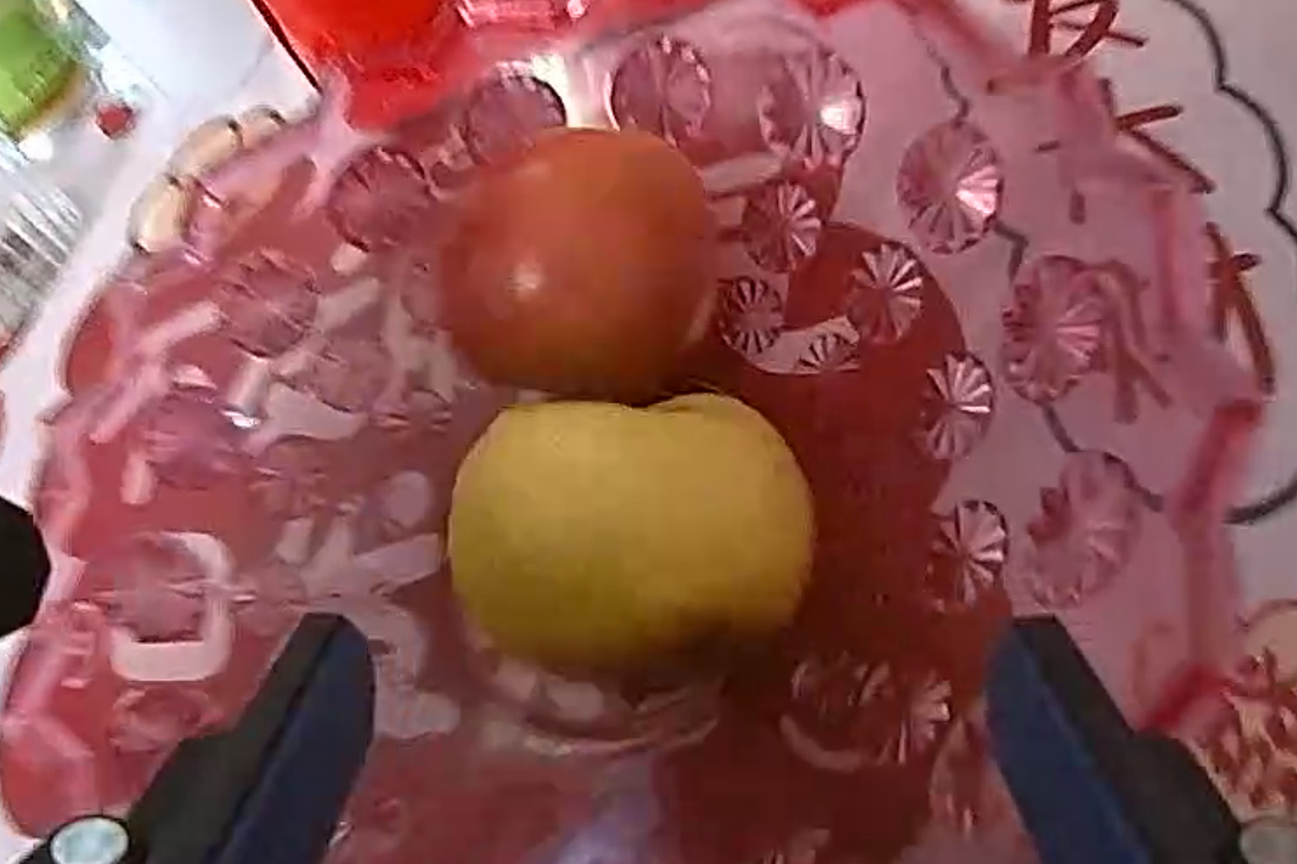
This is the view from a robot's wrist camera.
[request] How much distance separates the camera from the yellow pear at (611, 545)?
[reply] That's 19.7 centimeters.
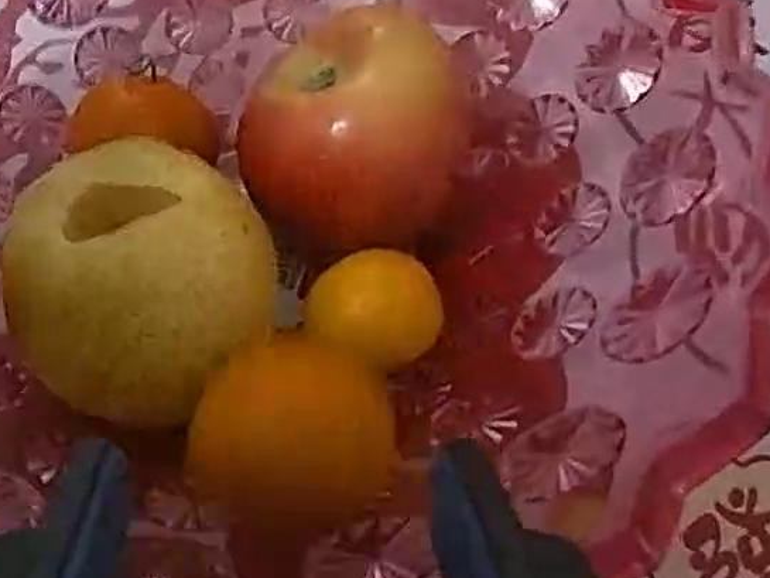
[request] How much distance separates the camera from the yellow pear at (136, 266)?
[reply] That's 18.3 centimeters.
